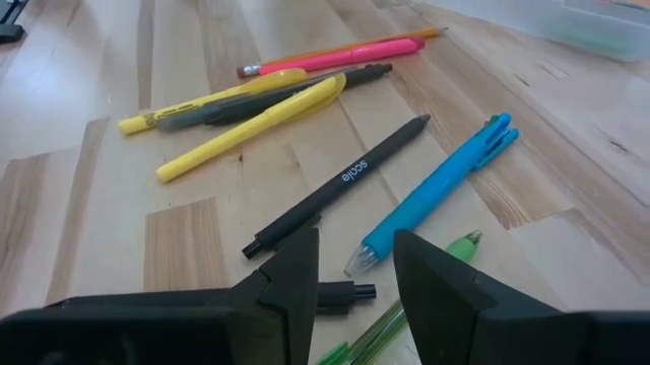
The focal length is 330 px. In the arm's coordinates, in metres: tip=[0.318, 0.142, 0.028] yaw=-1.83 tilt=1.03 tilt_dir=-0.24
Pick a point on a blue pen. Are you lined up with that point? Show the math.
Blue pen: at (437, 193)
Where the gripper would land if it went straight down: (354, 290)
Offset right in the image ≈ 0.046 m
Offset up in the image ≈ 0.050 m
Image right, in the arm's axes = (cos(yaw), sin(yaw)) = (cos(-1.83), sin(-1.83)) = (-0.256, -0.967)
Image up, in the arm's axes = (-sin(yaw), cos(yaw)) = (0.967, -0.256)
Move = offset right × image right + offset up × image up = 0.046 × (-0.256, -0.967) + 0.050 × (0.967, -0.256) = (0.037, -0.057) m
New position = tip + move = (0.318, 0.142) + (0.037, -0.057) = (0.355, 0.085) m
Distance to move = √(0.037² + (-0.057)²) = 0.068 m
Lined up (within 0.02 m)? 0.068 ≥ 0.02, so no
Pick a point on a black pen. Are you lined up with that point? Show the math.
Black pen: at (340, 184)
Where the gripper would land if it went straight down: (354, 290)
Offset right in the image ≈ -0.004 m
Offset up in the image ≈ 0.059 m
Image right, in the arm's axes = (cos(yaw), sin(yaw)) = (cos(-1.83), sin(-1.83)) = (-0.256, -0.967)
Image up, in the arm's axes = (-sin(yaw), cos(yaw)) = (0.967, -0.256)
Move = offset right × image right + offset up × image up = -0.004 × (-0.256, -0.967) + 0.059 × (0.967, -0.256) = (0.058, -0.011) m
New position = tip + move = (0.318, 0.142) + (0.058, -0.011) = (0.376, 0.131) m
Distance to move = √(0.058² + (-0.011)²) = 0.059 m
Lined up (within 0.02 m)? 0.059 ≥ 0.02, so no
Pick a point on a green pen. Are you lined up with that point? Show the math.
Green pen: at (462, 244)
Where the gripper would land if it went straight down: (354, 290)
Offset right in the image ≈ 0.052 m
Offset up in the image ≈ 0.020 m
Image right, in the arm's axes = (cos(yaw), sin(yaw)) = (cos(-1.83), sin(-1.83)) = (-0.256, -0.967)
Image up, in the arm's axes = (-sin(yaw), cos(yaw)) = (0.967, -0.256)
Move = offset right × image right + offset up × image up = 0.052 × (-0.256, -0.967) + 0.020 × (0.967, -0.256) = (0.006, -0.055) m
New position = tip + move = (0.318, 0.142) + (0.006, -0.055) = (0.324, 0.087) m
Distance to move = √(0.006² + (-0.055)²) = 0.055 m
Lined up (within 0.02 m)? 0.055 ≥ 0.02, so no
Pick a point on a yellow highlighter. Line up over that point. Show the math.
Yellow highlighter: at (254, 124)
Where the gripper would land if it went straight down: (354, 290)
Offset right in the image ≈ -0.059 m
Offset up in the image ≈ 0.108 m
Image right, in the arm's axes = (cos(yaw), sin(yaw)) = (cos(-1.83), sin(-1.83)) = (-0.256, -0.967)
Image up, in the arm's axes = (-sin(yaw), cos(yaw)) = (0.967, -0.256)
Move = offset right × image right + offset up × image up = -0.059 × (-0.256, -0.967) + 0.108 × (0.967, -0.256) = (0.120, 0.029) m
New position = tip + move = (0.318, 0.142) + (0.120, 0.029) = (0.438, 0.171) m
Distance to move = √(0.120² + 0.029²) = 0.123 m
Lined up before the move (within 0.02 m)? 0.123 ≥ 0.02, so no
